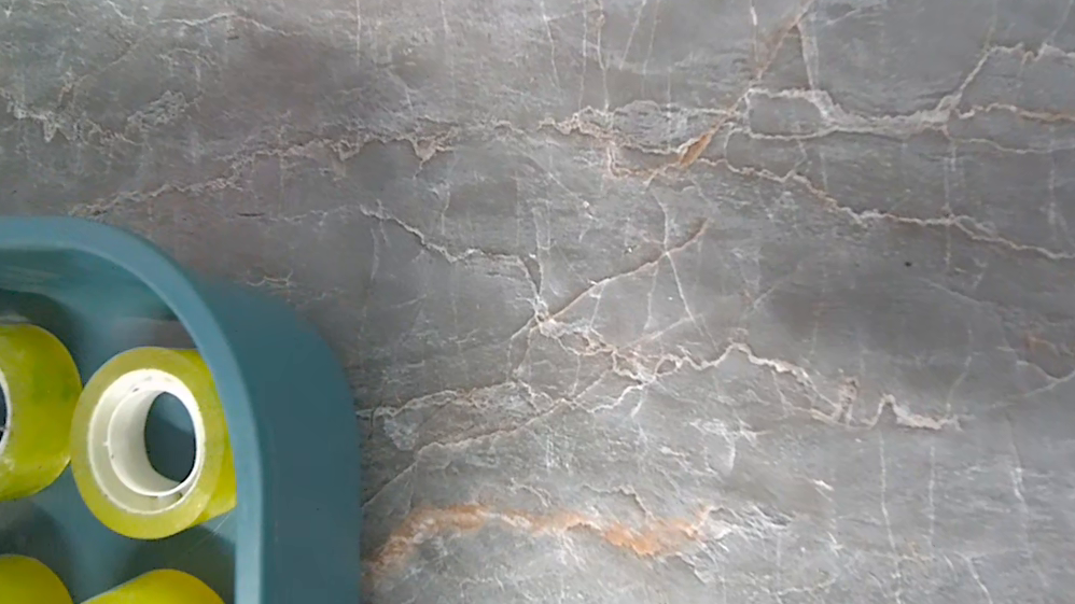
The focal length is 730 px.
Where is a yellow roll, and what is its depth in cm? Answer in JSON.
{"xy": [150, 504], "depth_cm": 18.9}
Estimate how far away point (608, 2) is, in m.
0.184
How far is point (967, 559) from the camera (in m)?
0.157
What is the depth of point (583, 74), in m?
0.185
